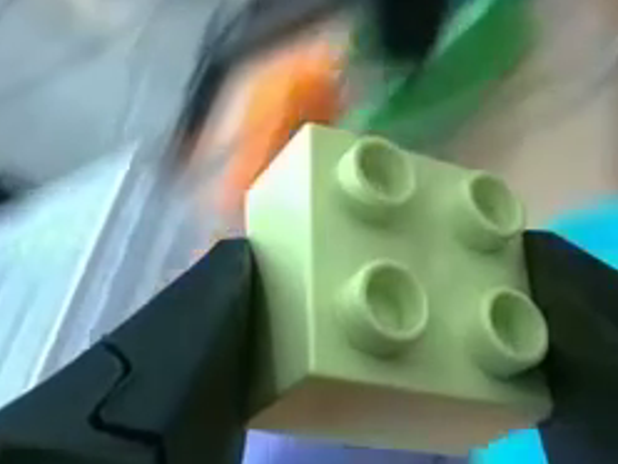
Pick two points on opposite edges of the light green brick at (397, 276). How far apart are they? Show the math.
Physical size ≈ 3.6 cm
Edges: (394, 146), (402, 448)
Size in the image = √((402 − 394)² + (448 − 146)²) = 302 px
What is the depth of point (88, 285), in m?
0.310
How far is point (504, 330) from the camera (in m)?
0.091
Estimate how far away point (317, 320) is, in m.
0.083
